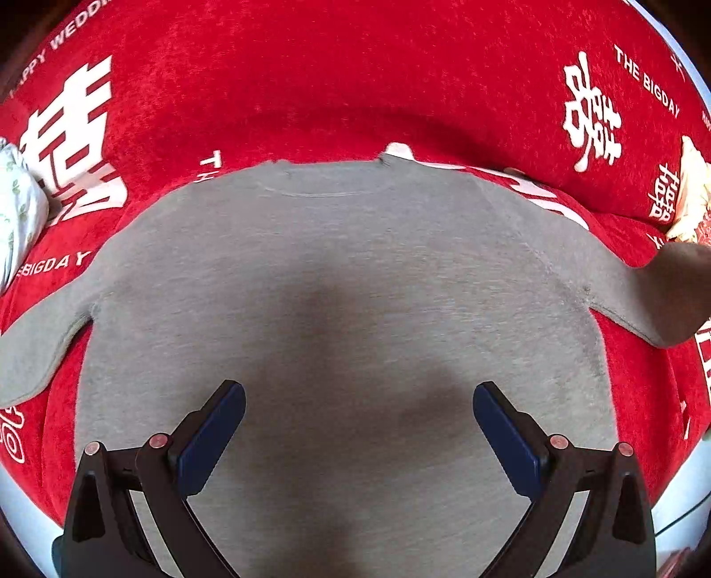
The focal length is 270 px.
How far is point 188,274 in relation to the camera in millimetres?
177

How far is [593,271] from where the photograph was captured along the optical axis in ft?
0.665

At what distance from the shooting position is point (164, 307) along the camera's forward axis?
0.159 meters

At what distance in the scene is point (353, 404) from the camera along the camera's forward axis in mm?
136

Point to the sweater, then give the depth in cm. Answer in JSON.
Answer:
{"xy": [347, 311], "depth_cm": 16.7}

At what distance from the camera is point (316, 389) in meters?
0.140

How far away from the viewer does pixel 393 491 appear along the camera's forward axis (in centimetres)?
11.3

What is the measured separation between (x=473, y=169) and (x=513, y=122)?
92 millimetres

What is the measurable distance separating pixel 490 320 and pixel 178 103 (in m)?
0.396

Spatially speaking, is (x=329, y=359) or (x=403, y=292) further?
(x=403, y=292)

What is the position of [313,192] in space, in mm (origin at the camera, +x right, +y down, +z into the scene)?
(-42, -105, 243)

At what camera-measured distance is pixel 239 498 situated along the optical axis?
0.345 ft

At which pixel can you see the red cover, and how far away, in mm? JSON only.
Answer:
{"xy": [311, 89], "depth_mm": 227}

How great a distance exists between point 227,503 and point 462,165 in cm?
42.5

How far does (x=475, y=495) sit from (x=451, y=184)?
27.5 centimetres

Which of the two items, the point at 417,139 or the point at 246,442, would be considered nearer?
the point at 246,442

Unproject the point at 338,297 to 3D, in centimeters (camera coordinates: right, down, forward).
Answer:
(-1.2, -0.4, 17.3)

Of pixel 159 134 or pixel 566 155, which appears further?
pixel 566 155

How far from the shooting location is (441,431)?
0.130 meters
